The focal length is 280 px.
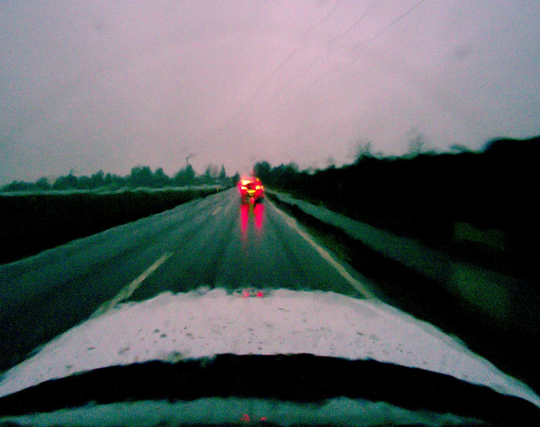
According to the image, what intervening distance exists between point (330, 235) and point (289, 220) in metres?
2.70

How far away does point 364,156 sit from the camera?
44.9 m

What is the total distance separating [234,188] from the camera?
72.6 feet

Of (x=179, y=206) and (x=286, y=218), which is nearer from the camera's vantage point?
(x=286, y=218)

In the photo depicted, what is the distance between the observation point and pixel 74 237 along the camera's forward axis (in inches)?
386

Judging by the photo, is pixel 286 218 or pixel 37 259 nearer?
pixel 37 259

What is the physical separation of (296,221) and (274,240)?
4231 mm

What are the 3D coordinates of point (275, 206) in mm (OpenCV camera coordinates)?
(294, -424, 17638)

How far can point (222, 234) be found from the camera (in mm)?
8651

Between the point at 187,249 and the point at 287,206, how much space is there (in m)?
13.7

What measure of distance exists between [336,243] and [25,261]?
24.7 ft

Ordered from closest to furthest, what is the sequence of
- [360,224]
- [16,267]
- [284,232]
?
[16,267], [284,232], [360,224]

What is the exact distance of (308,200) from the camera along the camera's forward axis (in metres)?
26.4

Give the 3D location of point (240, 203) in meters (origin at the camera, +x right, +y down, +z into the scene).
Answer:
(-2.36, -0.78, 22.22)

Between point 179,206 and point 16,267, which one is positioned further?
point 179,206

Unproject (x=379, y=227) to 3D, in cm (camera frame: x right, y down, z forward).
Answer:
(422, 51, 1163)

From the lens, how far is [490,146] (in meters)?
19.9

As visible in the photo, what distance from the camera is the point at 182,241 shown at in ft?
24.8

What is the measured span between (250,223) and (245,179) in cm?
335

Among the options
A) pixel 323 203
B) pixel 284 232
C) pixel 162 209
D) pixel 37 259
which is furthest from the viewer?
pixel 323 203

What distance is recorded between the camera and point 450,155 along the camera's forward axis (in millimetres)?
23320

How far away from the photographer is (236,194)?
22182 mm

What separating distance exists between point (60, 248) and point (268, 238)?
5.72m
